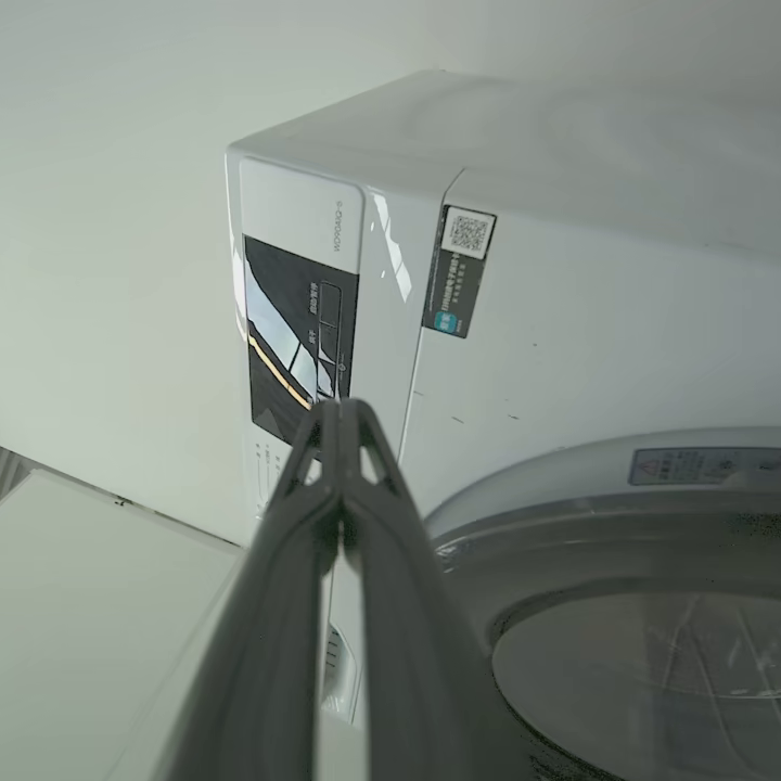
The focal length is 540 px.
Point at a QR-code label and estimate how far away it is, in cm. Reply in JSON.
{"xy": [464, 271], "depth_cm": 28.0}
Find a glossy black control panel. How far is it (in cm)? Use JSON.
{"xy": [298, 335], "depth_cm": 35.8}
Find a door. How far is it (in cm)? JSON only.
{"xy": [728, 673], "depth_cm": 42.1}
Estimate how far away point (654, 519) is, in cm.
24.3
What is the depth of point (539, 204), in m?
0.26
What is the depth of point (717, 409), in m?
0.26
